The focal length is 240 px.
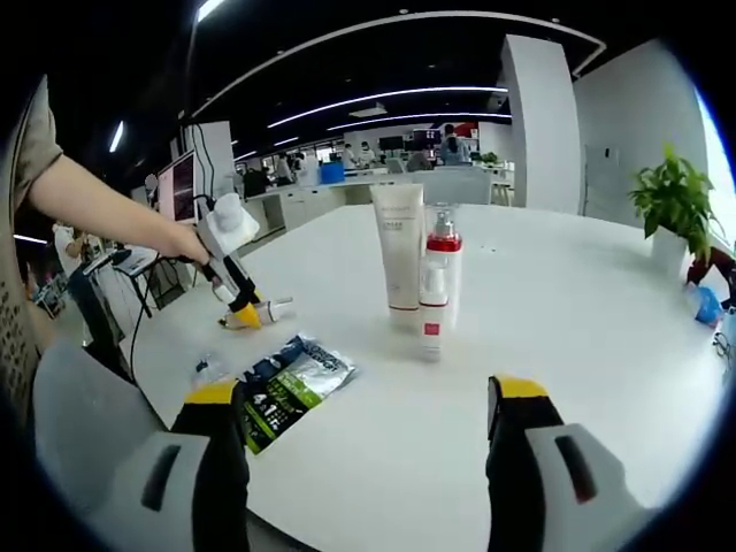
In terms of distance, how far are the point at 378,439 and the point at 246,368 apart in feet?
0.646

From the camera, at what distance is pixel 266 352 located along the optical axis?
0.304m

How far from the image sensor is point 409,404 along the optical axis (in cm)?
21.3

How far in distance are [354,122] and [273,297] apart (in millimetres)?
5745

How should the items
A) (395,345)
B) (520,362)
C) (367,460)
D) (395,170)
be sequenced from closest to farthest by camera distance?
(367,460) < (520,362) < (395,345) < (395,170)

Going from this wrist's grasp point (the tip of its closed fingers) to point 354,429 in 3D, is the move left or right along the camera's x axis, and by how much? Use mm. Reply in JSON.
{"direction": "left", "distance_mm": 22}

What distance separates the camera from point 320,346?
0.306m

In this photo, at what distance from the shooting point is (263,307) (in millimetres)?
358

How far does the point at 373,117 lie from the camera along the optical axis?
4842mm

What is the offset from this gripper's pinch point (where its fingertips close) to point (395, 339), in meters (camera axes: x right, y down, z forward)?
(0.026, 0.029, 0.177)

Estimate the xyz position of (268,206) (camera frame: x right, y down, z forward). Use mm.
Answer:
(-1616, -1138, 3679)

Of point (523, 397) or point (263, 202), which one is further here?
point (263, 202)

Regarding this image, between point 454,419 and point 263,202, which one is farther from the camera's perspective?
point 263,202

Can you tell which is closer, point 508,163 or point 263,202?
point 263,202

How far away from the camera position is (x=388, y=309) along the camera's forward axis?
14.44 inches

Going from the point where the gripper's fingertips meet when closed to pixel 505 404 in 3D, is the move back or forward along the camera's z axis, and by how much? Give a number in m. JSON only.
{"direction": "back", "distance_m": 0.055}

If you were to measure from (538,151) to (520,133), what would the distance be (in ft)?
0.978

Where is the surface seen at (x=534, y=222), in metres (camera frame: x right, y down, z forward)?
(0.603, -0.188, 0.701)

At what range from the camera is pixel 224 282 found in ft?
0.989

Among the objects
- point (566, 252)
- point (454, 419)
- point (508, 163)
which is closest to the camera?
point (454, 419)

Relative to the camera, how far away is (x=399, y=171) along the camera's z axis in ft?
11.161

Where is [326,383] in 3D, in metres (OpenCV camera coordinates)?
(-0.044, 0.120, 0.247)

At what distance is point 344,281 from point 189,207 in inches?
20.50

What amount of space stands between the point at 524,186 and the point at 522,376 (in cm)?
258.6

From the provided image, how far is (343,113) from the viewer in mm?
4670

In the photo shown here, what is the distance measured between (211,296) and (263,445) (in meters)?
0.421

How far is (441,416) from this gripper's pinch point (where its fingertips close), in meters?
0.119
